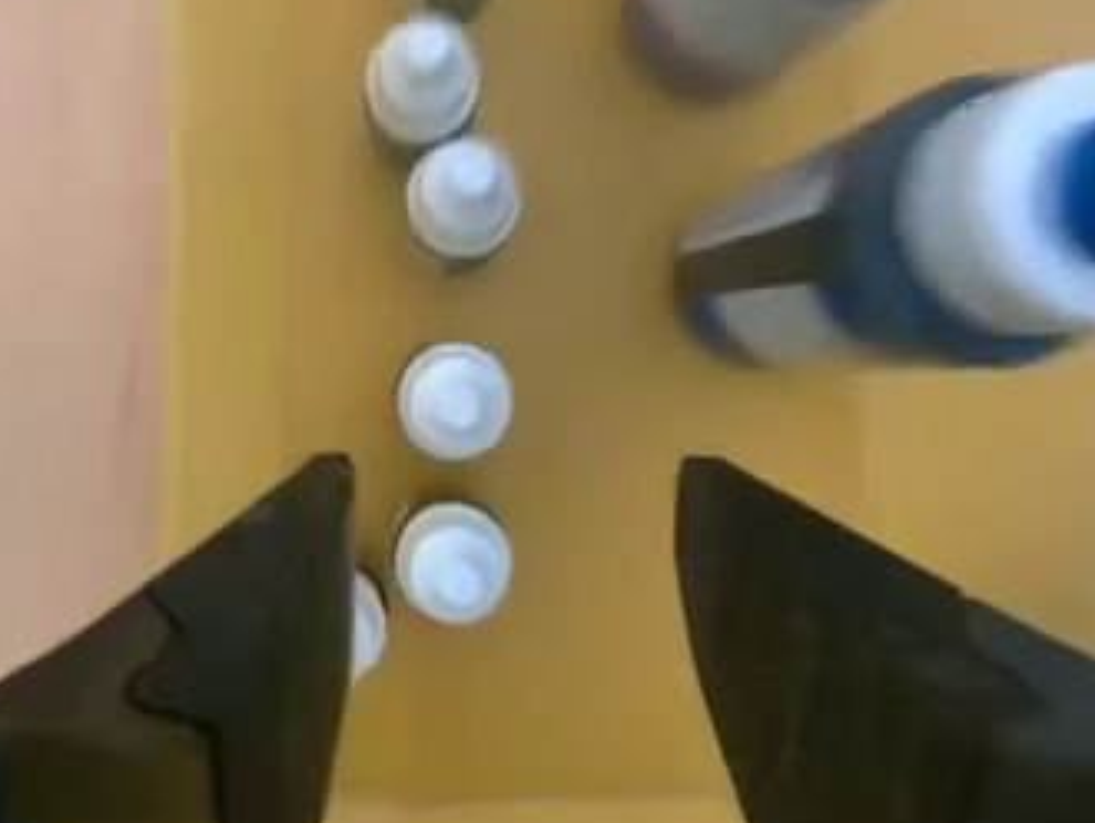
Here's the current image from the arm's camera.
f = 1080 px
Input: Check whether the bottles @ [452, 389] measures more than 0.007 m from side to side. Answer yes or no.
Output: Yes.
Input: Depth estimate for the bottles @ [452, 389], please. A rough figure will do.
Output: 0.16 m.
